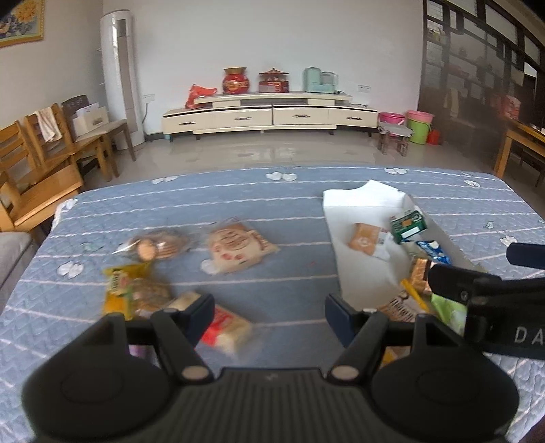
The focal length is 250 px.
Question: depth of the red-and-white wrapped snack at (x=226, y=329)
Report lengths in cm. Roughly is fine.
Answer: 23 centimetres, roughly.

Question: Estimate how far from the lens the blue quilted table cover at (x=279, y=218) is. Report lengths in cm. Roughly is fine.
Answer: That's 42 centimetres.

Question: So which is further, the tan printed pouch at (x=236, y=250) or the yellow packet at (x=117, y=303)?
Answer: Probably the tan printed pouch.

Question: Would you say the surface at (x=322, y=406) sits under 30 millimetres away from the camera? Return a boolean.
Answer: false

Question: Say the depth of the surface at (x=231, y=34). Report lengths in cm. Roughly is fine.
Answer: Somewhere near 190 centimetres.

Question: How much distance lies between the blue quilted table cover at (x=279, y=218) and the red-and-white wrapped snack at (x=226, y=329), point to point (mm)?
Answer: It comes to 232 millimetres.

